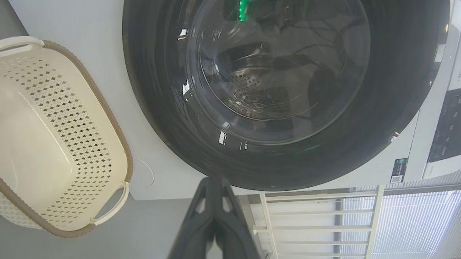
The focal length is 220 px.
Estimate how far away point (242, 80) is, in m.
0.412
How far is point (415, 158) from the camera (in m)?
0.399
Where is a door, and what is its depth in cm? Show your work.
Position in the image: (385, 97)
Endpoints: (132, 87), (429, 87)
Size in pixels = 429 - 132 = 297 px
True size ≈ 44.9 cm
Depth = focal length * true size / size in pixels = 220 * 44.9 / 297 = 33.3 cm
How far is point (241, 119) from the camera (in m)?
0.445
